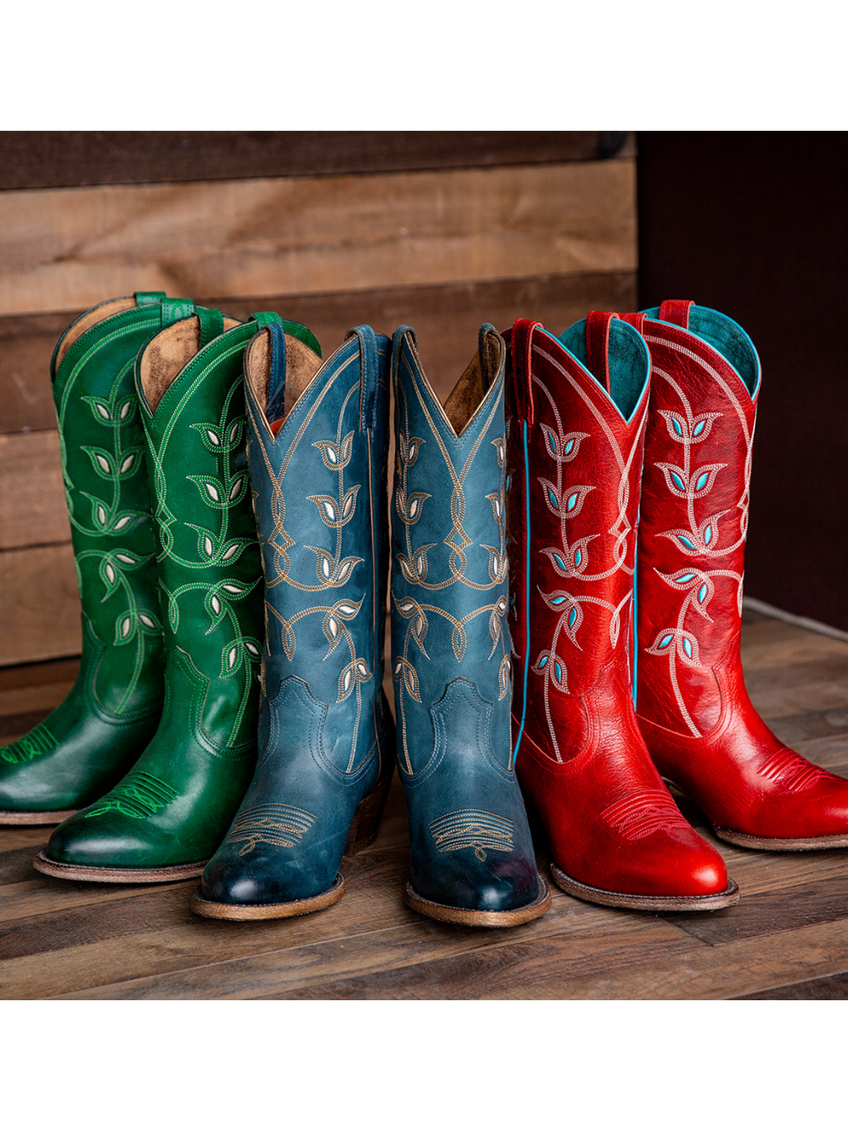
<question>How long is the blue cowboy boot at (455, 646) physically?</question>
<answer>389 mm</answer>
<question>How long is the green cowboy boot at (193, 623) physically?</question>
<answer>386 mm</answer>
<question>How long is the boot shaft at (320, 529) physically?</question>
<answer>293 mm</answer>
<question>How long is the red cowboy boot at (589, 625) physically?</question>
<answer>392 mm</answer>
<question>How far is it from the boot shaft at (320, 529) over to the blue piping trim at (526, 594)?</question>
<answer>154 mm</answer>
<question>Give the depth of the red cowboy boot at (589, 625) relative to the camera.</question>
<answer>1125 mm</answer>
